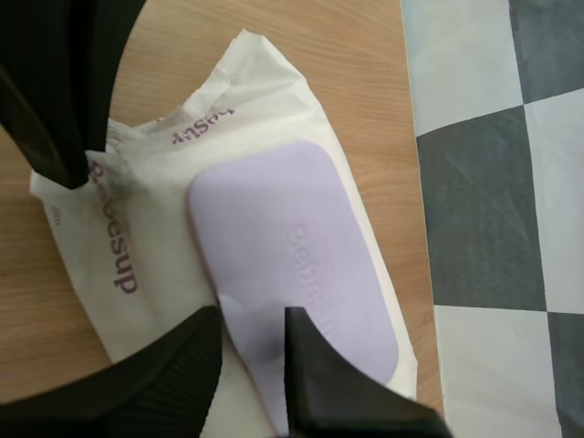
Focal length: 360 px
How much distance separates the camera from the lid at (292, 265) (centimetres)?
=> approximately 13.3 centimetres
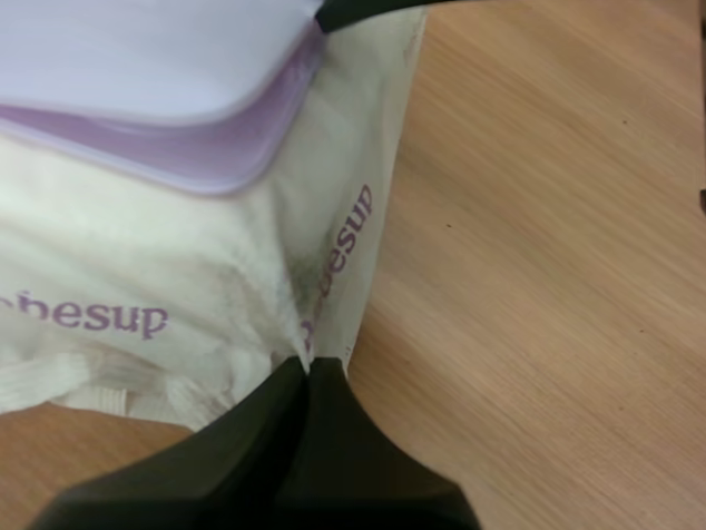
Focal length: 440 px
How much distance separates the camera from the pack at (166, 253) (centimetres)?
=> approximately 11.5 centimetres
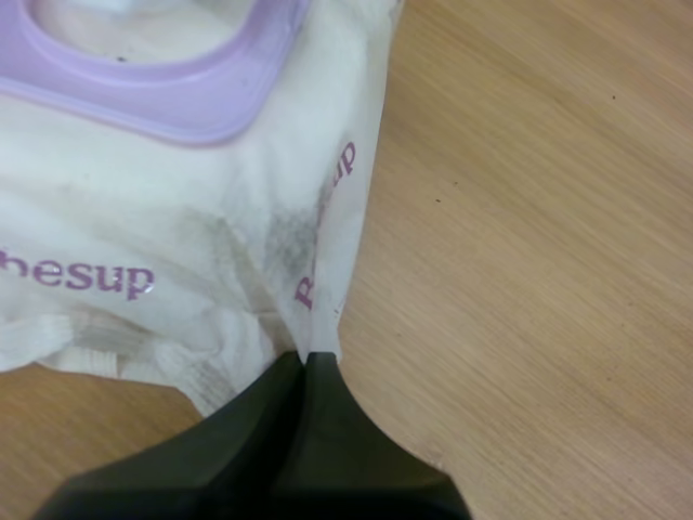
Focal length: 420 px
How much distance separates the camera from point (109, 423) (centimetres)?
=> approximately 13.7 centimetres
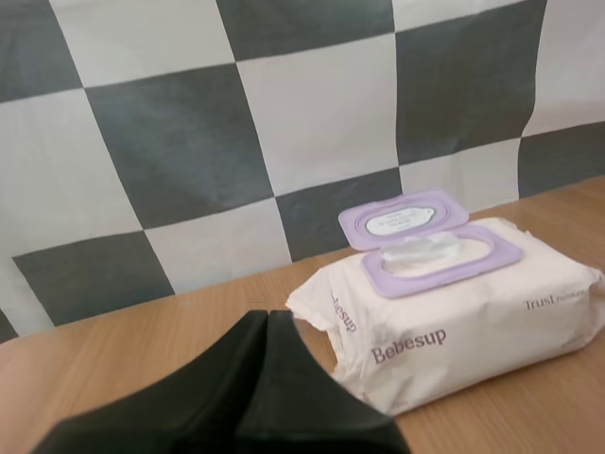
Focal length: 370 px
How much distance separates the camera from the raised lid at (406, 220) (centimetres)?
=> approximately 35.0 centimetres
